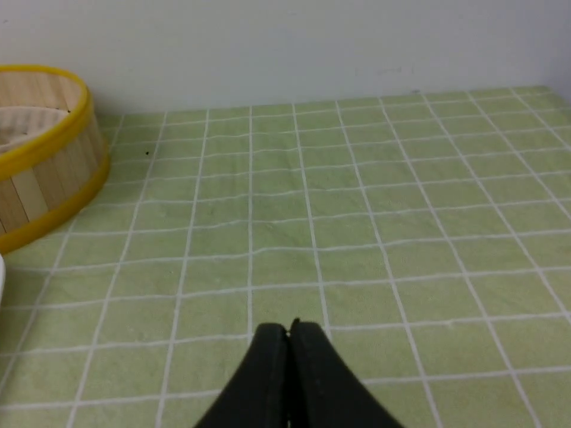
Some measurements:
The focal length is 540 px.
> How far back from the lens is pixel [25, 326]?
The depth is 33.9 centimeters.
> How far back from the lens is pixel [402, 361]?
The depth is 29.9 centimeters.
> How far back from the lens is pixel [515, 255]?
The depth is 36.9 centimeters.
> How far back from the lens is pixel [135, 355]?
The depth is 31.4 centimeters.
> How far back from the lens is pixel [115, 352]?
The depth is 31.7 centimeters.
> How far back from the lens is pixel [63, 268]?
The depth is 38.4 centimeters.
